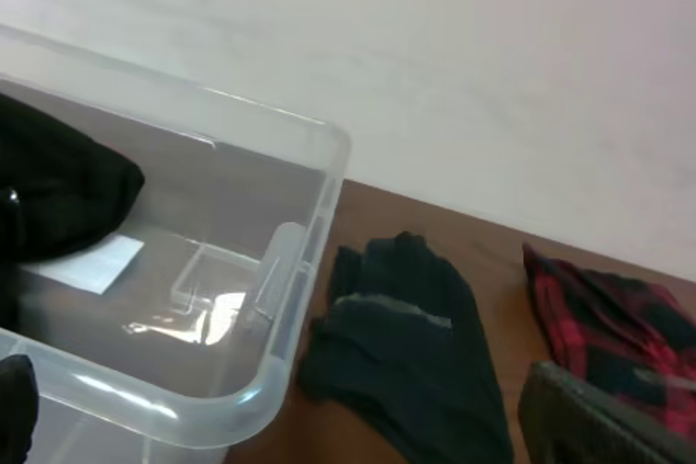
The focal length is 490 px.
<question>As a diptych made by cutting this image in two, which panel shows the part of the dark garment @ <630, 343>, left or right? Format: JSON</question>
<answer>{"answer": "right"}</answer>
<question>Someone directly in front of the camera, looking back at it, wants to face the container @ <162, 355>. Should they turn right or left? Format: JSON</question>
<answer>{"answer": "right"}</answer>
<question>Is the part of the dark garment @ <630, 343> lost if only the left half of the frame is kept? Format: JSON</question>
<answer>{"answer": "yes"}</answer>
